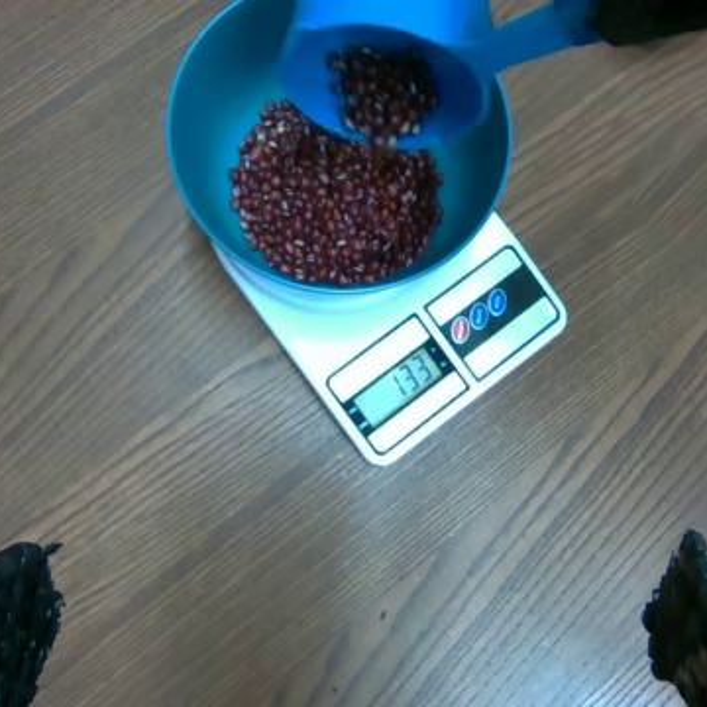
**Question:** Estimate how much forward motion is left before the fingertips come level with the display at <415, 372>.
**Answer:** Estimated 26.3cm.

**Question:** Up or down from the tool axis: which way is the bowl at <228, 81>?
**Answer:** It's up in the gripper's frame.

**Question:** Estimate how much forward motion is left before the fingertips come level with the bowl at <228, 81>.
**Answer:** Estimated 29.7cm.

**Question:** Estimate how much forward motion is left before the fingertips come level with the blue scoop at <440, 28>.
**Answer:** Estimated 18.4cm.

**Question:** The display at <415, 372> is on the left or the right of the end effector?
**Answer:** Right, I think.

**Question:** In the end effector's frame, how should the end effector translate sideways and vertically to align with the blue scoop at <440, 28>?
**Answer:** You'd move 2.6cm right and 7.7cm up.

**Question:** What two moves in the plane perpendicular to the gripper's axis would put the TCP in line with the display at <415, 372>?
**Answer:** Move 2.8cm right and 10.2cm down.

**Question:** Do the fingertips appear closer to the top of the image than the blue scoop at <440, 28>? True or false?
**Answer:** False.

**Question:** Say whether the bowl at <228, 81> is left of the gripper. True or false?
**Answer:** True

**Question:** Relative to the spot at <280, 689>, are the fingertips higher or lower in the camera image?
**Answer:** The fingertips are higher in the camera image.

